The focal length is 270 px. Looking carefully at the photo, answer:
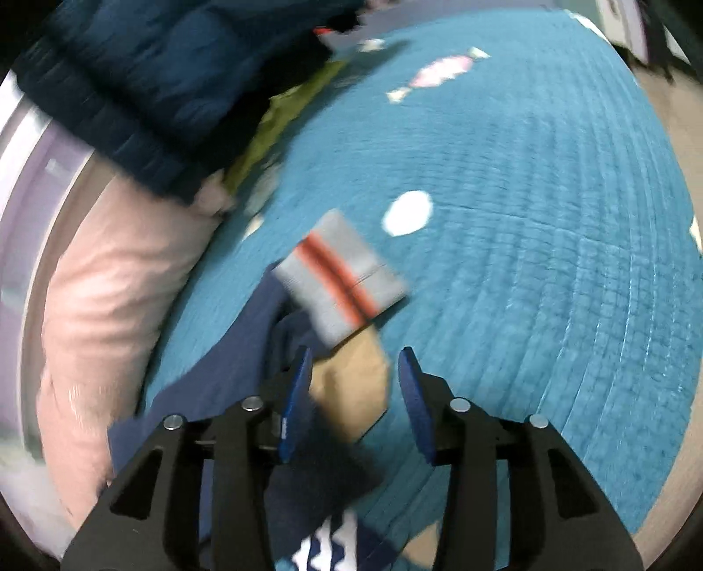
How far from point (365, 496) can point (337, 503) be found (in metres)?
0.02

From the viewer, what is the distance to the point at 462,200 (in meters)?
0.17

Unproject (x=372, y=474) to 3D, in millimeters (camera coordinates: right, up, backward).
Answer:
(11, -99, -117)

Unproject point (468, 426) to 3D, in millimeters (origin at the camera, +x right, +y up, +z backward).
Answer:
(33, -39, -63)

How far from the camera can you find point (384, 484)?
11.8 cm

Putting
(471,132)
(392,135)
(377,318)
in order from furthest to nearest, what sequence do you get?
(392,135) → (471,132) → (377,318)

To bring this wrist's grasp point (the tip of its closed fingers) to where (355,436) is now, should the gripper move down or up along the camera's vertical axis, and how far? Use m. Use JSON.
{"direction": "down", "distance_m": 0.044}

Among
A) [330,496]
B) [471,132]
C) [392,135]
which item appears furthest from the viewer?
[392,135]

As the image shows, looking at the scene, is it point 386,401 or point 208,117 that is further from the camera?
point 208,117

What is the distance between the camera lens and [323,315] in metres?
0.15

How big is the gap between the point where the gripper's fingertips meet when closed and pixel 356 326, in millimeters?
25

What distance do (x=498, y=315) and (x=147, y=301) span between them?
0.40 meters

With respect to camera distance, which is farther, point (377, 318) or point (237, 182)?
point (237, 182)

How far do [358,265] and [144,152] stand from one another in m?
0.25

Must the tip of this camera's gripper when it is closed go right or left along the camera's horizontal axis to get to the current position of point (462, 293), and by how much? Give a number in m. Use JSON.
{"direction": "right", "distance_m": 0.062}

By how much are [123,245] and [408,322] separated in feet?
1.15

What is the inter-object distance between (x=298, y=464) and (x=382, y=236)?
0.16 meters

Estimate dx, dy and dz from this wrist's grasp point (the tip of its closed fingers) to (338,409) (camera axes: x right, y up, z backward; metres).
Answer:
(-0.009, -0.030, -0.006)

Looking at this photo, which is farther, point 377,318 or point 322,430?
point 377,318

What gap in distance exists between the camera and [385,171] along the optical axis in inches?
9.00

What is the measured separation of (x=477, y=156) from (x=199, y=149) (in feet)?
0.91

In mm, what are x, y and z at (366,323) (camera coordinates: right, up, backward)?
(8, -21, -154)

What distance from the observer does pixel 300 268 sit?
15.9cm

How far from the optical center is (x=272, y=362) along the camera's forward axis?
14.2 centimetres

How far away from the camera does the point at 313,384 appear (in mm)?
145

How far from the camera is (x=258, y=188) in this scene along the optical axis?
367 millimetres

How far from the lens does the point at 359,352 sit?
147mm
